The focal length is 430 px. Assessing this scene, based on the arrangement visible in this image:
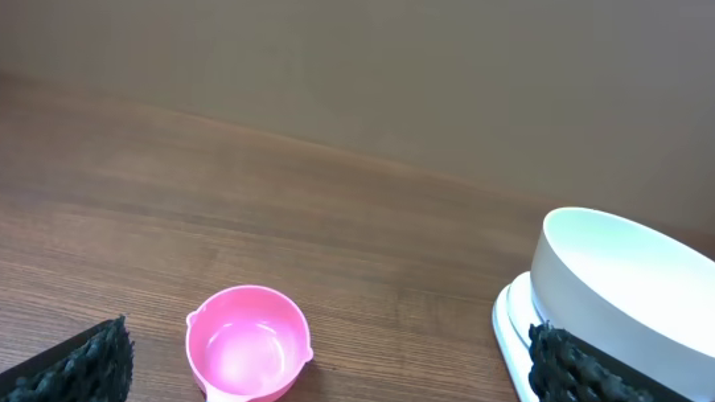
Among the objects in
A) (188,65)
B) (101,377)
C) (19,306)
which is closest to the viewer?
(101,377)

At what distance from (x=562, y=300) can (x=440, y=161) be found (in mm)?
362

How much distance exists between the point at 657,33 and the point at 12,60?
850mm

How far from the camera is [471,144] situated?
627 mm

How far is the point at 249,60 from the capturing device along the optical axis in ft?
1.857

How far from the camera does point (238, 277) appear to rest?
1.145ft

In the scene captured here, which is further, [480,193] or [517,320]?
[480,193]

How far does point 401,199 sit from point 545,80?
257mm

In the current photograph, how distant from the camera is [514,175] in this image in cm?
65.1

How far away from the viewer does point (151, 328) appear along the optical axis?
285 millimetres

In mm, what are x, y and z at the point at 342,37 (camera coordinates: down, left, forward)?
(-212, 19, 553)

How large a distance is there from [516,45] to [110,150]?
0.509 metres

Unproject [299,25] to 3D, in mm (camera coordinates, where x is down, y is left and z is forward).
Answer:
(-225, 75, 545)

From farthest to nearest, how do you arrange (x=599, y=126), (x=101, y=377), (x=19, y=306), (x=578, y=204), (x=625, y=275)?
(x=578, y=204) > (x=599, y=126) > (x=625, y=275) > (x=19, y=306) > (x=101, y=377)

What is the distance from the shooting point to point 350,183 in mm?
543

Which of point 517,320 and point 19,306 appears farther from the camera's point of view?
point 517,320

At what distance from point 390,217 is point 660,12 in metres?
0.424

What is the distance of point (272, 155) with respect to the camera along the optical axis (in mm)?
551

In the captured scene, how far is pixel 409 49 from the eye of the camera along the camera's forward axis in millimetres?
561

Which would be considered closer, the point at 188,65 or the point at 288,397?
the point at 288,397

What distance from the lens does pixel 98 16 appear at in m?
0.533

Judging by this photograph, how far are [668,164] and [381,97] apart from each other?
437mm

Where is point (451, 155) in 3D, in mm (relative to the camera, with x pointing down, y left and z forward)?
(-67, -137, 635)
